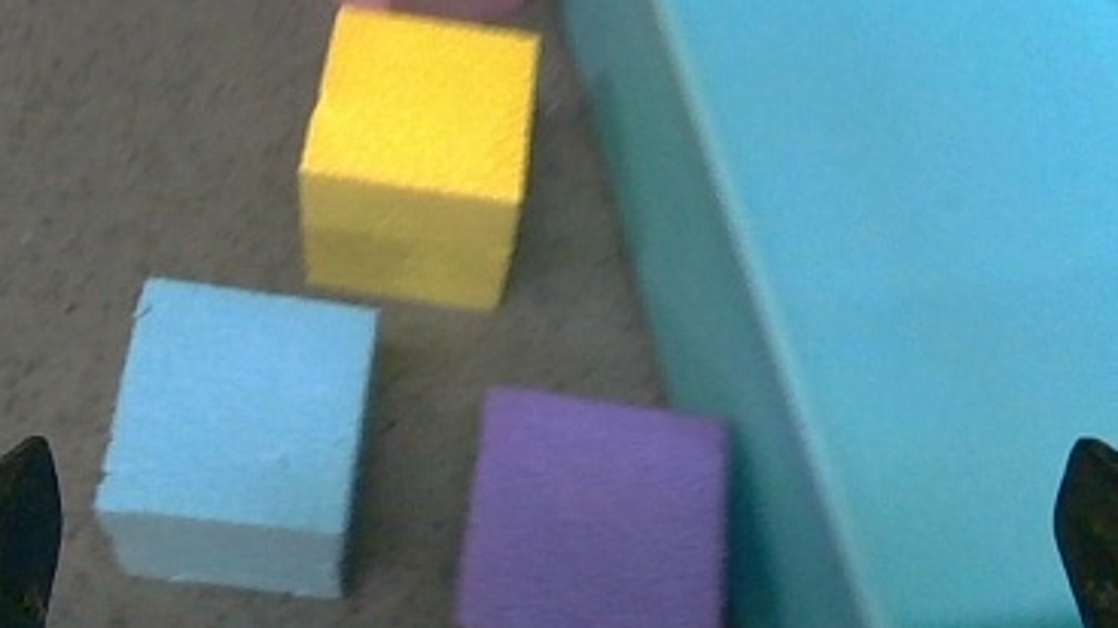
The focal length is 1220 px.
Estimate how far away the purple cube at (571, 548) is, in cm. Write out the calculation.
Physical size ≈ 5.8 cm
Edge pixels: (468, 533), (724, 571)
Apparent size = √((724 - 468)² + (571 - 533)²) = 259 px
Distance = focal length × physical size / apparent size = 1220 × 5.8 / 259 = 27.3 cm
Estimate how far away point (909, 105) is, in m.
0.42
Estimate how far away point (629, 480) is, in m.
0.28
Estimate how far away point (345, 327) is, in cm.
29.8
